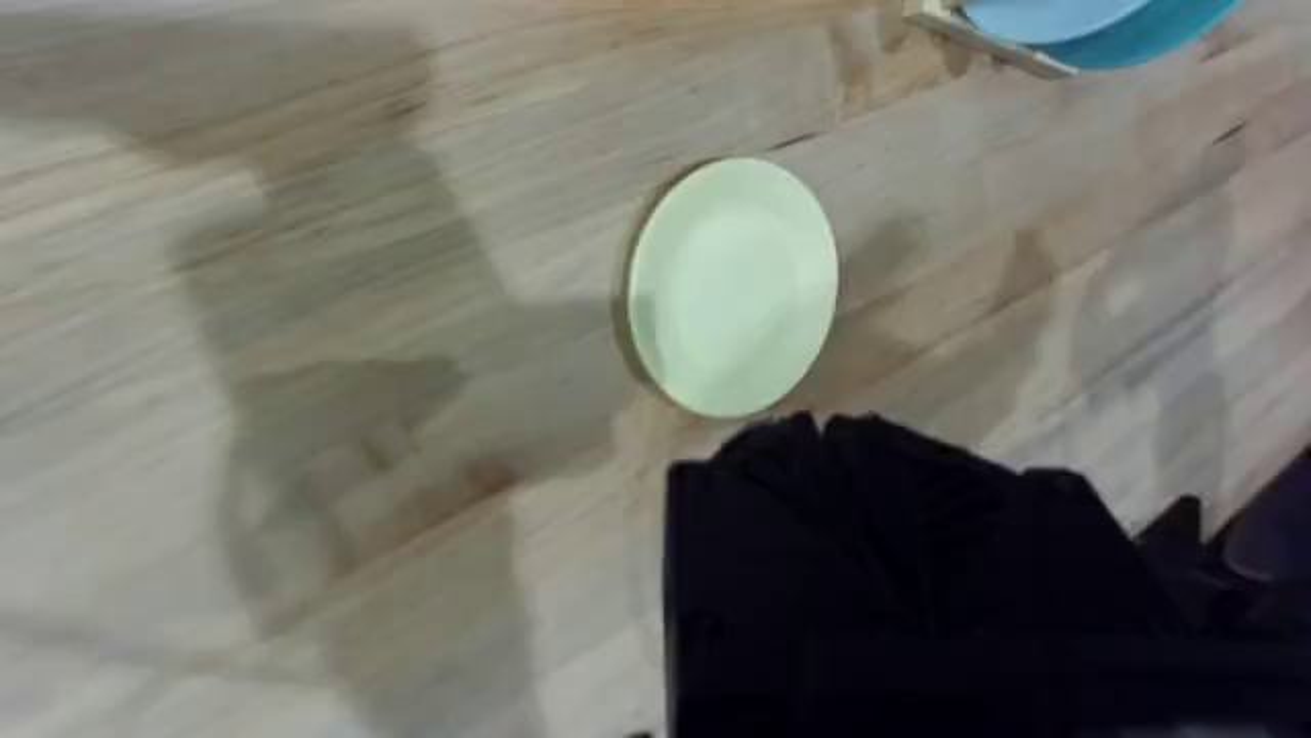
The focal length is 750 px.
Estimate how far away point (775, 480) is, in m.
0.164
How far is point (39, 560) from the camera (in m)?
0.228
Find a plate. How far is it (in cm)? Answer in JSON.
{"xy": [732, 288], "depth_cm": 33.9}
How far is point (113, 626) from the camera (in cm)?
24.1
